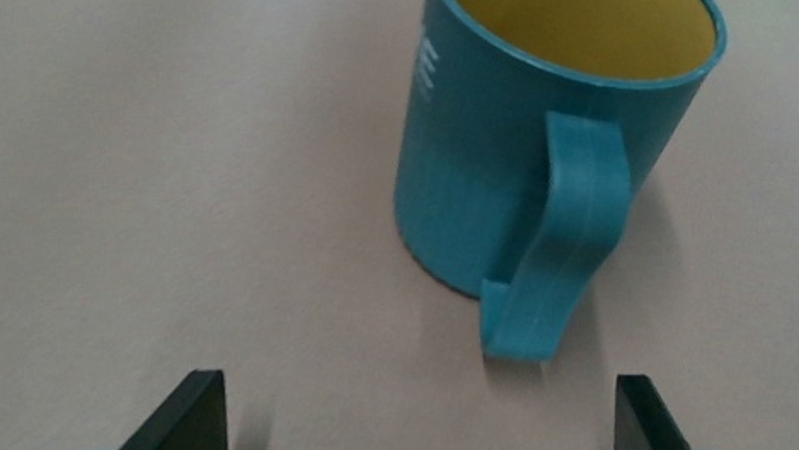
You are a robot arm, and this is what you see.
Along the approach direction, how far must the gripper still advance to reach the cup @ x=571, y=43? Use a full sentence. The forward offset of the cup @ x=571, y=43 from the gripper's fingertips along the approach axis is 62 mm.
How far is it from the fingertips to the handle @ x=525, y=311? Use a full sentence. The distance from the fingertips to the handle @ x=525, y=311 is 32 mm.
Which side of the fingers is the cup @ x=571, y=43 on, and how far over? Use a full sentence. The side offset from the fingertips to the cup @ x=571, y=43 works out to 45 mm right.
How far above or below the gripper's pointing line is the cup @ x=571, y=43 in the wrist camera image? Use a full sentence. In the gripper frame, the vertical correction needed to align with the cup @ x=571, y=43 is 87 mm up.
